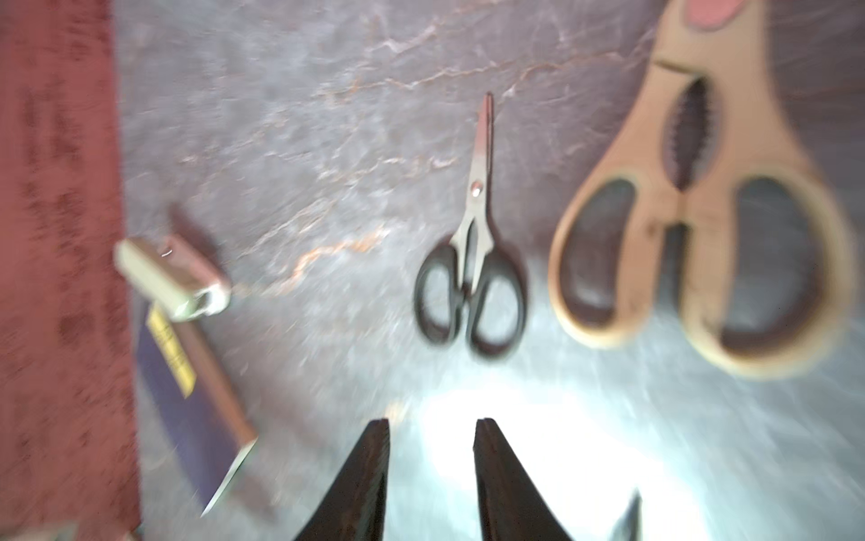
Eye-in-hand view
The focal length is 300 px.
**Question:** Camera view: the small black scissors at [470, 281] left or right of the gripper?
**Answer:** right

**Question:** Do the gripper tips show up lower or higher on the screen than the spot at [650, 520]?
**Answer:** higher

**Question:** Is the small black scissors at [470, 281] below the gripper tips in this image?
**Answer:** no

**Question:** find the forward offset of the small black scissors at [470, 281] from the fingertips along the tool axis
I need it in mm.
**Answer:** approx. 76 millimeters

